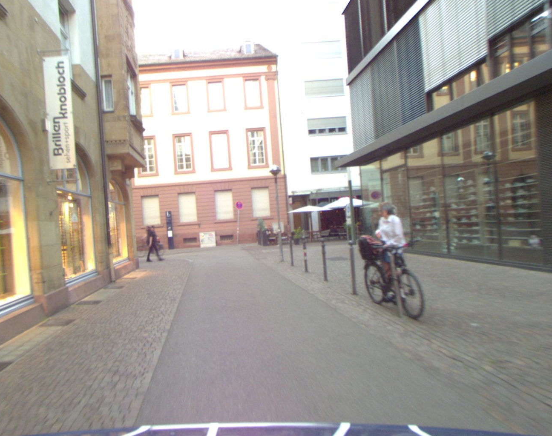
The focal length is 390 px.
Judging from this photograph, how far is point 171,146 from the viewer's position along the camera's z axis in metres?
27.9

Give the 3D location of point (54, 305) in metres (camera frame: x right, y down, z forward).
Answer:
(-4.16, 1.62, 6.63)

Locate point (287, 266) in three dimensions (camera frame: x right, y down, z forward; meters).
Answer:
(0.27, 1.80, 14.38)

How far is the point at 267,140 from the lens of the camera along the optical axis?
29.1 metres

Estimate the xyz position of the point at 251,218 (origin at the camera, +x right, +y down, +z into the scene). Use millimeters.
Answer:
(-2092, 83, 28744)

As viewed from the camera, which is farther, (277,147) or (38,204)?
(277,147)

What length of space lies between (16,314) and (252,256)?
14.2 m

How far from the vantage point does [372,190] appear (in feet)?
99.7

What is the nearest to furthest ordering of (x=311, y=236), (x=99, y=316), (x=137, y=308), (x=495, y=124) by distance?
1. (x=99, y=316)
2. (x=137, y=308)
3. (x=495, y=124)
4. (x=311, y=236)

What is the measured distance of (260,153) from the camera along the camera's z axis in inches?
1156

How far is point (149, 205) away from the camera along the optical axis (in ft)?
90.8

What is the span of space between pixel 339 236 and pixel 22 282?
2373 centimetres

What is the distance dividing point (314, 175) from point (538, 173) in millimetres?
20920

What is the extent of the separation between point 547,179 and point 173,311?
804 centimetres

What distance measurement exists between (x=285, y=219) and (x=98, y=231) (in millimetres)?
19878

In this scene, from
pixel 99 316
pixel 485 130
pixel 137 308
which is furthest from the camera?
pixel 485 130

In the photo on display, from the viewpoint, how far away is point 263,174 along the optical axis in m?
29.0

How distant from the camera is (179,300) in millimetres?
8562

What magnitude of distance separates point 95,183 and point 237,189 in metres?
18.8

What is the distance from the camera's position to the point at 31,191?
6227mm

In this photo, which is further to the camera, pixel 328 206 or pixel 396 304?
pixel 328 206

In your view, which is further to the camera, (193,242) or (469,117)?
(193,242)

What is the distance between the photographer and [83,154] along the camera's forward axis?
9.15m
